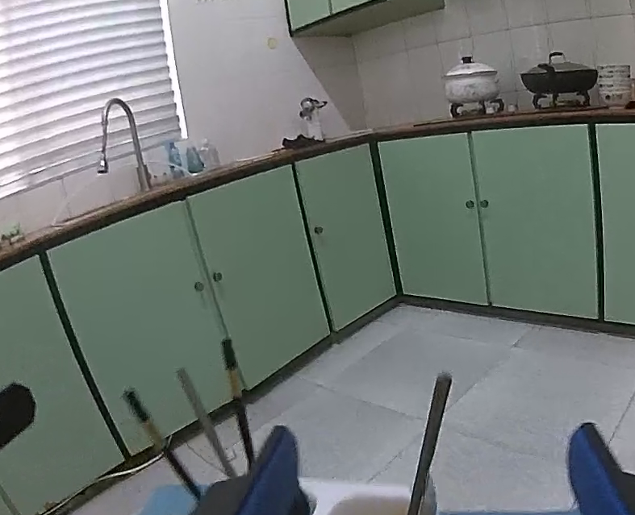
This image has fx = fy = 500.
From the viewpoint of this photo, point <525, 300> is 178.5 cm away.
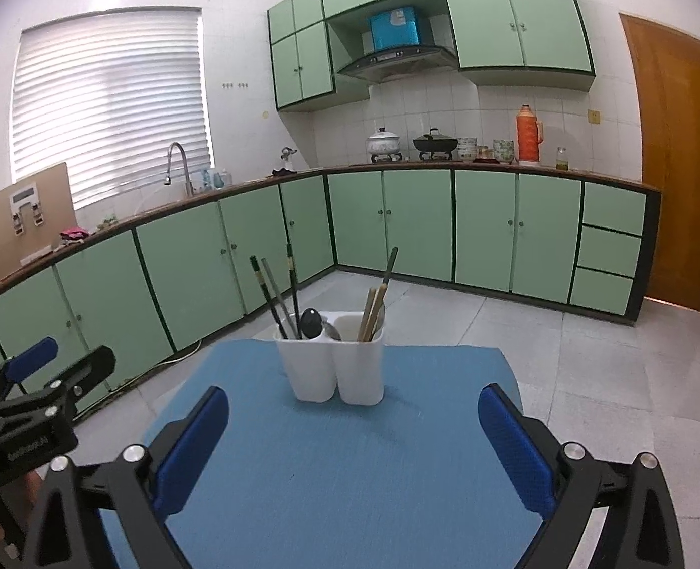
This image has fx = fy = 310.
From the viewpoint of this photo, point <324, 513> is 28.2 cm away.
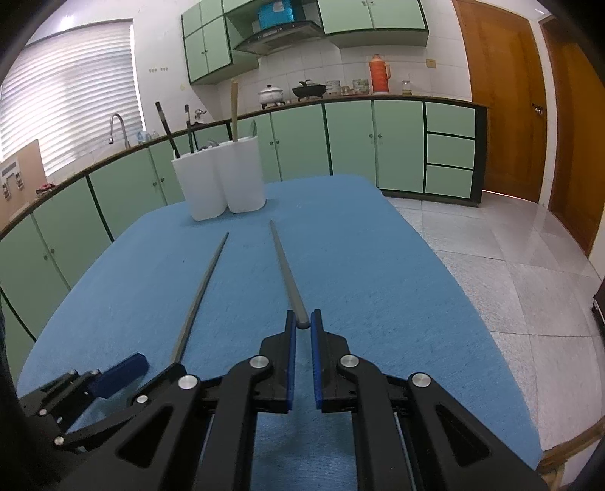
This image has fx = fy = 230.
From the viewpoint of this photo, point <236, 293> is 21.7 cm away.
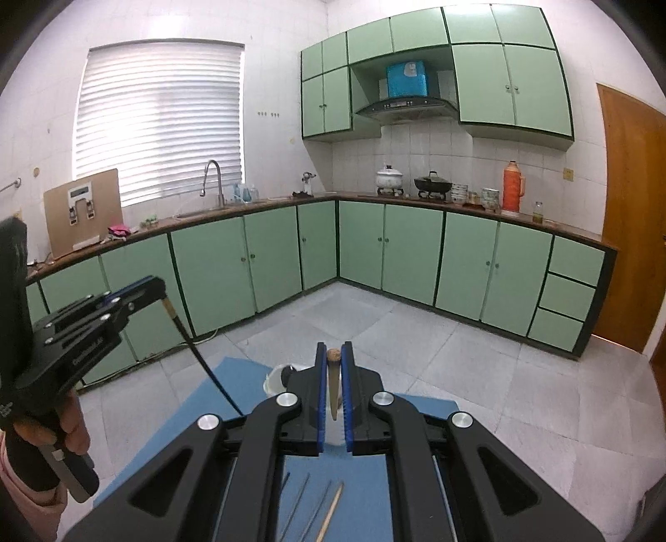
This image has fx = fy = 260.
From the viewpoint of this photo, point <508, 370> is 117.6 cm away.
